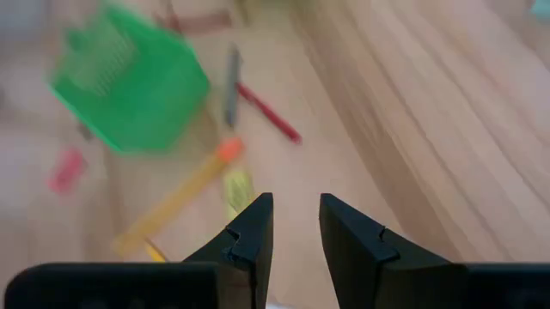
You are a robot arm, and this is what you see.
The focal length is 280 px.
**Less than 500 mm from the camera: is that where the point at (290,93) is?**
yes

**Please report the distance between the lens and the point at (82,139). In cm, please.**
approximately 33.8 cm

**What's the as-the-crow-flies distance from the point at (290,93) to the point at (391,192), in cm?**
approximately 12.5 cm

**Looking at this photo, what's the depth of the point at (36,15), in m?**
approximately 0.425 m

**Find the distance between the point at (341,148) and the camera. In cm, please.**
approximately 23.4 cm

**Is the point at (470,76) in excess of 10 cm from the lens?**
yes

